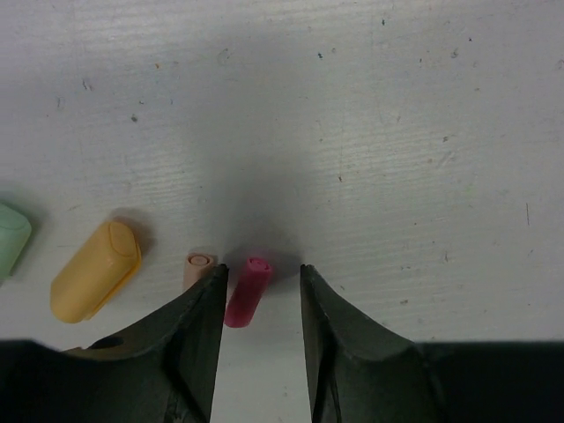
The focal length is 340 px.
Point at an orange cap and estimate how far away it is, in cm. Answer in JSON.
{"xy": [107, 262], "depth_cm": 12.9}
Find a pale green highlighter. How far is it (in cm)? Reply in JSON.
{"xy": [14, 224], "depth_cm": 12.6}
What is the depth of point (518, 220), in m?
0.154
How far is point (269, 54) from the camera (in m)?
0.120
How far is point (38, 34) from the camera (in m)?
0.113
